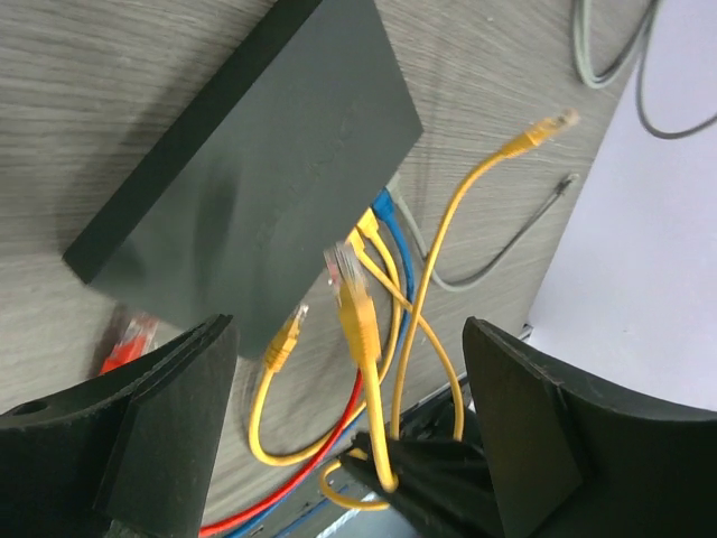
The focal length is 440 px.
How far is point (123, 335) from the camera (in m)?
0.189
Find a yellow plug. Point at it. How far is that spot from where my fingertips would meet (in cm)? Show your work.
Where the fingertips would meet: at (349, 325), depth: about 14.9 cm
Yellow plug: at (280, 348), depth: about 25.4 cm
Forward = object depth - fingertip depth = 25.4 - 14.9 = 10.5 cm
Right of the fingertips: about -4.2 cm
Down from the fingertips: about 2.6 cm
Straight-line distance = sqrt(forward^2 + right^2 + down^2) = sqrt(10.5^2 + (-4.2)^2 + 2.6^2) = 11.6 cm
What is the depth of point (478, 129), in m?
0.345
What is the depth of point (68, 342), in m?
0.173
